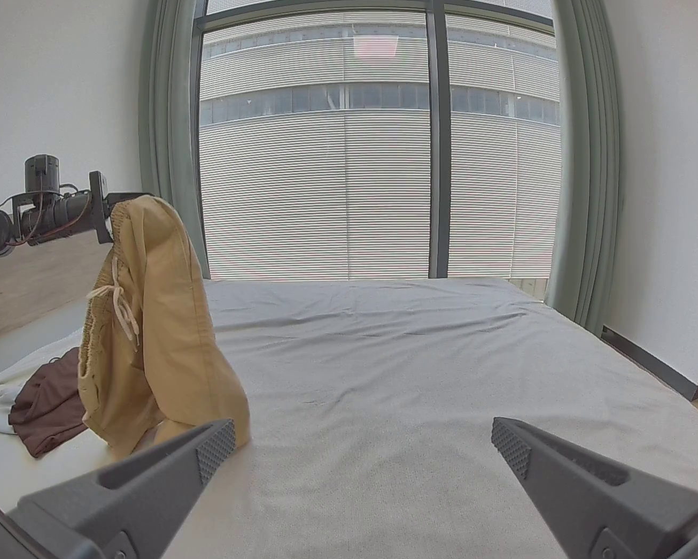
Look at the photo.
**Quick one: the point at (397, 229) nearer the lens than the point at (459, 159)? Write 1 for yes and 0 for no.**
0

**In terms of distance to the camera, which is greater: the point at (204, 70) or the point at (451, 522)?**
The point at (204, 70)

**What is the depth value of the point at (211, 130)? (Unit: meters)**
Approx. 1.47 m

**Say how far the point at (423, 186) is from the point at (561, 286). (Unit: meters)**
Approx. 1.01 m

**Depth to the point at (561, 286), please. (Unit: meters)**
Approx. 1.35 m

**How far does the point at (423, 186) lie from the point of view of this shot? (Unit: meters)**
Approx. 1.52 m

